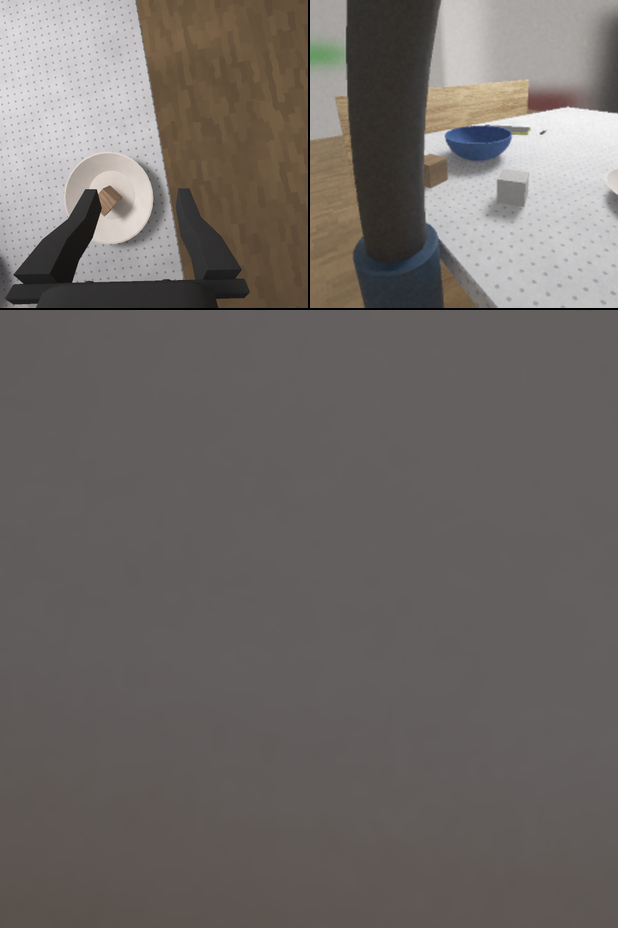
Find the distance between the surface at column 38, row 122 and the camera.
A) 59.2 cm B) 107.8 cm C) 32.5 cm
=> C)
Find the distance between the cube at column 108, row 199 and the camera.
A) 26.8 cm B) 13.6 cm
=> A)
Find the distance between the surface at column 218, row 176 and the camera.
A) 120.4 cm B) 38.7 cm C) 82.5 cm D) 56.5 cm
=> A)
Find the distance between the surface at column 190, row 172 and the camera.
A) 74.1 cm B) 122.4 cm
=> B)
